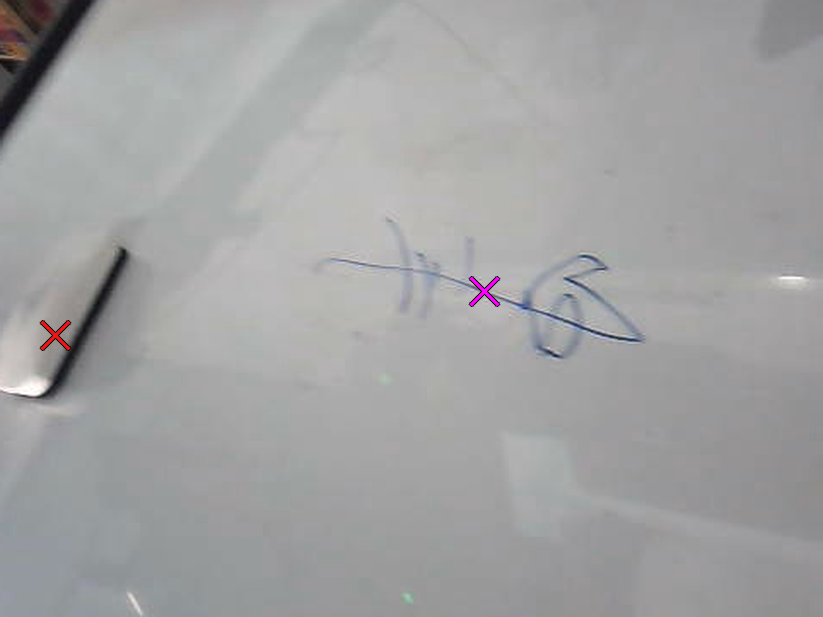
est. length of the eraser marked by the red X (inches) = 4.5
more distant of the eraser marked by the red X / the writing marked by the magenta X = eraser
